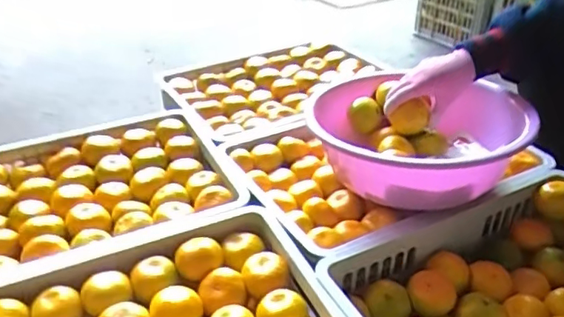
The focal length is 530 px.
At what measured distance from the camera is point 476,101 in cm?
90.8

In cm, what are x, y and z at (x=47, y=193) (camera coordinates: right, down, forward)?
(-38.1, 5.7, 86.2)

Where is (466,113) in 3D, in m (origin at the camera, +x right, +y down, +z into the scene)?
(0.324, -0.079, 0.931)

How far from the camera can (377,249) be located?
763 millimetres

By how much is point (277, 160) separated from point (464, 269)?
39.9 centimetres

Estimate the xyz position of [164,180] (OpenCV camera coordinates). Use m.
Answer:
(-0.207, 0.039, 0.937)

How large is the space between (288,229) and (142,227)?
0.225 meters

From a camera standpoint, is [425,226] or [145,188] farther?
[145,188]

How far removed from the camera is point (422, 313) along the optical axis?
2.494 ft

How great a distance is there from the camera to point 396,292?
2.515ft

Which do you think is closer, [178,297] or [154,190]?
[178,297]

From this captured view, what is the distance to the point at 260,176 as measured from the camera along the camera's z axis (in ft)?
3.160

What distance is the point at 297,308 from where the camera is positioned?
0.686m

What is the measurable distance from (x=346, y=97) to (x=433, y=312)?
1.332ft

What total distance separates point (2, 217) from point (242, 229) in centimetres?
39.3

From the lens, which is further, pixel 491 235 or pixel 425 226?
pixel 491 235

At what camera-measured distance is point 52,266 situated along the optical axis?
2.465 feet

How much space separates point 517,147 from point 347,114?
33.3cm

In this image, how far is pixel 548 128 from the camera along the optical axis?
0.936 meters

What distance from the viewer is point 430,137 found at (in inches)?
37.31

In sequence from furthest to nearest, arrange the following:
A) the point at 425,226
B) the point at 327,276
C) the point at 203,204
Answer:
the point at 203,204 → the point at 425,226 → the point at 327,276

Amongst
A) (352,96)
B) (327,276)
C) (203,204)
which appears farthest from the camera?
(352,96)

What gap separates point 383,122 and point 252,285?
0.436 metres
